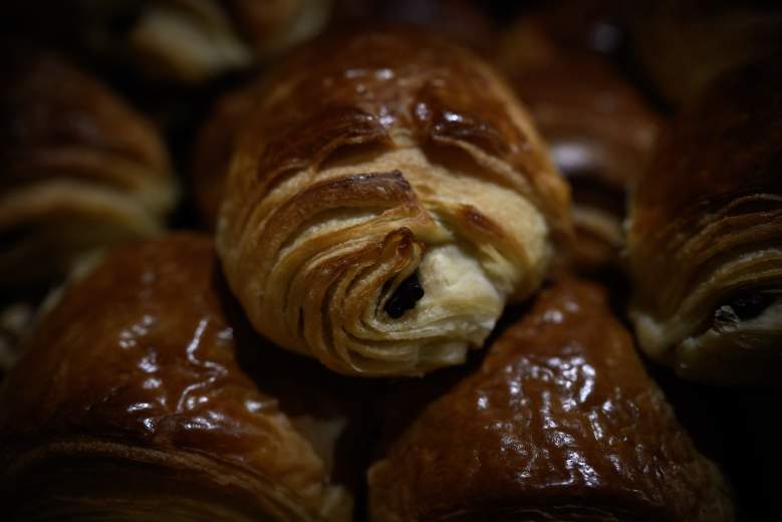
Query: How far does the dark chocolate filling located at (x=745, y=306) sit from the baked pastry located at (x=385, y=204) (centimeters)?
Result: ~8.2 centimeters
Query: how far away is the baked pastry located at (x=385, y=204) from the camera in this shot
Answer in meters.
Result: Depth: 0.229 meters.
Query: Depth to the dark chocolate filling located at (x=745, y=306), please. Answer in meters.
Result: It's 0.230 meters away.
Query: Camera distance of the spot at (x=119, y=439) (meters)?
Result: Roughly 0.240 meters from the viewpoint.
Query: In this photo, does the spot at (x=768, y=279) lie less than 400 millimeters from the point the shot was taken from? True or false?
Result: true
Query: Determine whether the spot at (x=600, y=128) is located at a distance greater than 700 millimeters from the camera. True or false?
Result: false
